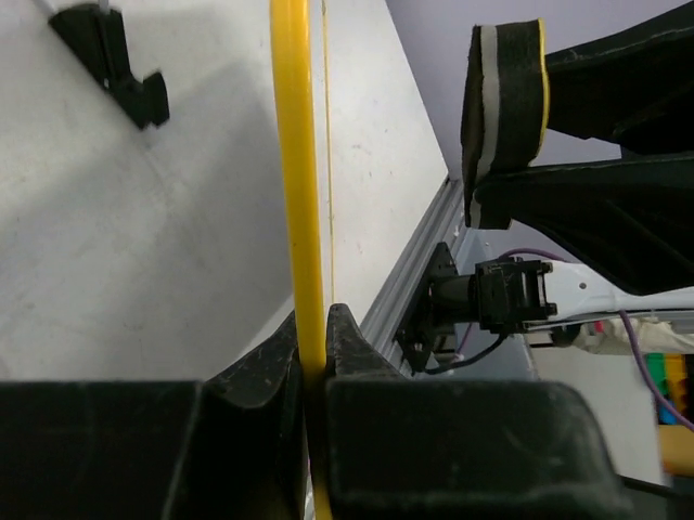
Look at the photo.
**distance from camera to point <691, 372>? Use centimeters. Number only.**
225.1

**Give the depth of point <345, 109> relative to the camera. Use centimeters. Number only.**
47.1

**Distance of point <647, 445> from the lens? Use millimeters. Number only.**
2216

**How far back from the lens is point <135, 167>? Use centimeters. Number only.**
26.3

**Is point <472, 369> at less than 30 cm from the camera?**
No.

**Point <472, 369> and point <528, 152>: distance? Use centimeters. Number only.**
61.4

